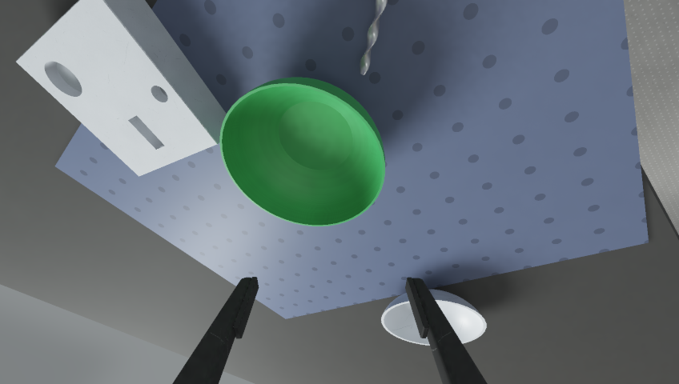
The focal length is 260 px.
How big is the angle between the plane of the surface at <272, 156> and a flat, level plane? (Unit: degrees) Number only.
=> 40
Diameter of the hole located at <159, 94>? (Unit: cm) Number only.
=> 1
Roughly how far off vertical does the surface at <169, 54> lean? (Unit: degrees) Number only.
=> 0
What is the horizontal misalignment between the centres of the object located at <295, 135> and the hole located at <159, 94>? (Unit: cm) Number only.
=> 10
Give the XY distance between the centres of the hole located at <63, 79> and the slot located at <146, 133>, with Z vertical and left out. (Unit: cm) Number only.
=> 6
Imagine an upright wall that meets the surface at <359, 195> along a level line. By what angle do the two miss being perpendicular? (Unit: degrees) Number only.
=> 73
